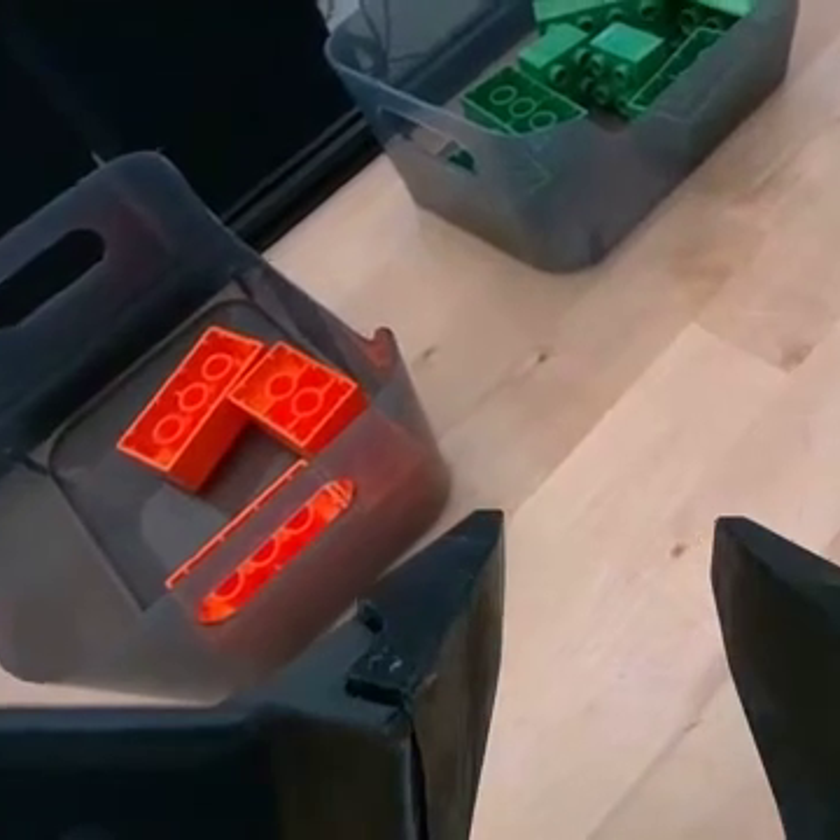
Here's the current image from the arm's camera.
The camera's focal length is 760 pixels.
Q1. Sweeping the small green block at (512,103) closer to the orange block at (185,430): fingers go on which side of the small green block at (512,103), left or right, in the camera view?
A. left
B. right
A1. B

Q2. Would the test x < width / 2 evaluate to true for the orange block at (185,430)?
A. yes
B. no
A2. A

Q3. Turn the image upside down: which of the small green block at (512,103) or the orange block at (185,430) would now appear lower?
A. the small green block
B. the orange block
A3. A

